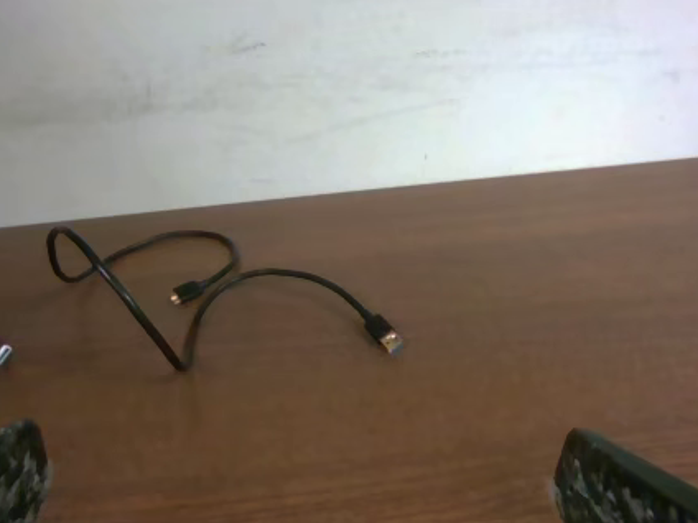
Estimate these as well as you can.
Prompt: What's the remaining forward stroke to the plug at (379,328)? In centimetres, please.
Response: 25.6 centimetres.

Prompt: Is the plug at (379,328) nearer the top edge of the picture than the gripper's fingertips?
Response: Yes.

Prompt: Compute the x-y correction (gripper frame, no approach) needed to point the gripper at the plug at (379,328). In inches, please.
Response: 1.9 inches to the right and 5.5 inches down.

